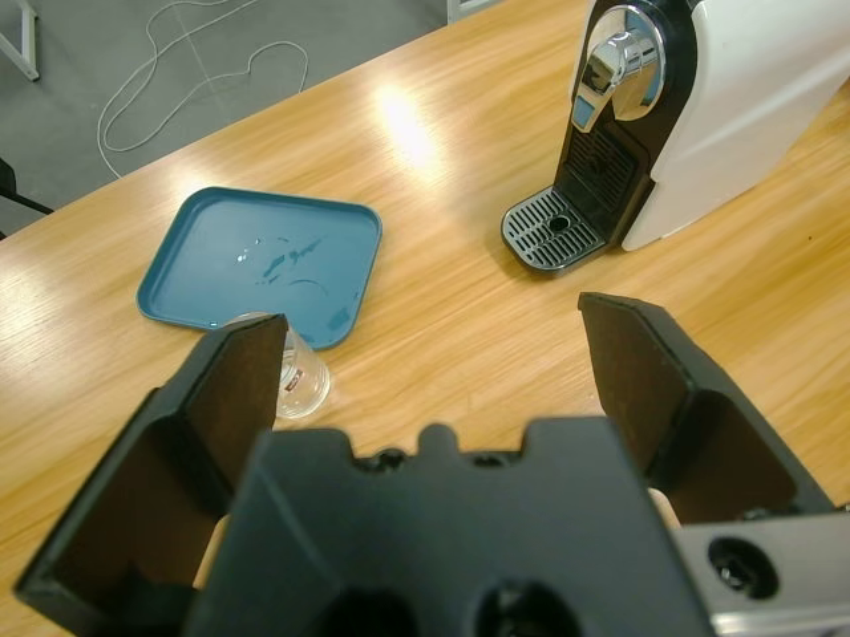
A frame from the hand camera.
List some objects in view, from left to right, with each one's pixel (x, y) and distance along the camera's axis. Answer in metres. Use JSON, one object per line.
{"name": "blue tray", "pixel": [225, 254], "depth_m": 0.431}
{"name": "clear glass cup", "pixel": [304, 378], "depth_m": 0.326}
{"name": "white coffee machine", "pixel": [679, 108], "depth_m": 0.232}

